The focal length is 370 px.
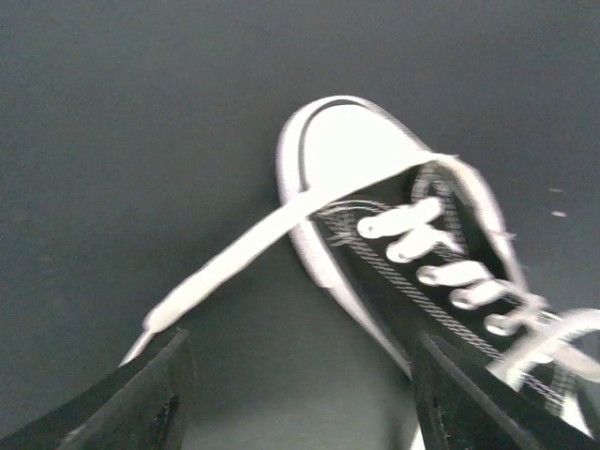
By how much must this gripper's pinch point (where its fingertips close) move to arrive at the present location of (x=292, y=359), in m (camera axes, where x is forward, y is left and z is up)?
(0.078, 0.005, -0.029)

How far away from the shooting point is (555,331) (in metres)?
0.108

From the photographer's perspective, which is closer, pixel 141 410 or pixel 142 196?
pixel 141 410

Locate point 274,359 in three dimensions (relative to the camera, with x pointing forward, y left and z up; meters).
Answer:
(0.172, 0.012, -0.061)

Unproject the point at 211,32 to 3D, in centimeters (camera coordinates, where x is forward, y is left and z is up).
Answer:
(23.1, 5.6, 12.4)

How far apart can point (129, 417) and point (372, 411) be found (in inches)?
5.53

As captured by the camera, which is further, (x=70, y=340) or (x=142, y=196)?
(x=142, y=196)

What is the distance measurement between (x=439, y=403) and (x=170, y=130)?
184mm

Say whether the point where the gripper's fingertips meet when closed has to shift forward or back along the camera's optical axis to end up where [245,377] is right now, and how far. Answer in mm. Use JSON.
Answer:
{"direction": "forward", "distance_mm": 71}

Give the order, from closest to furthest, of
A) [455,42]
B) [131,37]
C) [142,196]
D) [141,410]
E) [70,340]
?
[141,410] < [70,340] < [142,196] < [131,37] < [455,42]

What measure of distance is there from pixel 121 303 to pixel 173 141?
8.9cm

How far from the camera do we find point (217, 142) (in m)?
0.205

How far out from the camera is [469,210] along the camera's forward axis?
0.638 feet

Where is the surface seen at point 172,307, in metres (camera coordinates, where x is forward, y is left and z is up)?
(0.167, 0.058, -0.036)

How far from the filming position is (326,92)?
0.234 metres

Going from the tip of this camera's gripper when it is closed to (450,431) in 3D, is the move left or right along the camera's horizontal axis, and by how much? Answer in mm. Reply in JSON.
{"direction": "right", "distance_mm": 31}

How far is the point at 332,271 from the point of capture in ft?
0.543

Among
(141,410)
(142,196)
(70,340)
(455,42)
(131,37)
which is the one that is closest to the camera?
(141,410)

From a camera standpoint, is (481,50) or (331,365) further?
(481,50)

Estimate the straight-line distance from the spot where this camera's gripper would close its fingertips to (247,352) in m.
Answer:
0.083

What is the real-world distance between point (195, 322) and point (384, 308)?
0.087 metres

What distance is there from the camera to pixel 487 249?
0.186 meters

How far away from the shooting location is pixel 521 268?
220mm

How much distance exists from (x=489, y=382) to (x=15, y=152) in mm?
219

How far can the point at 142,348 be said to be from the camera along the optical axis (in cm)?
16.1

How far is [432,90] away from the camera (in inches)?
10.05

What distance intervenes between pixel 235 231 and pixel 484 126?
189mm
